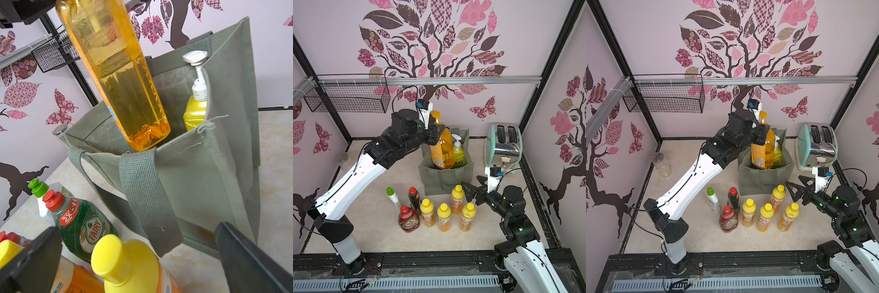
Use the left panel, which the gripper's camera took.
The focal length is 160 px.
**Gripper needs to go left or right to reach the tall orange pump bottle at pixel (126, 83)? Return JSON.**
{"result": "left"}

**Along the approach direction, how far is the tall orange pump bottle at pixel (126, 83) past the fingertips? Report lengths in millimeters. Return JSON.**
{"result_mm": 153}

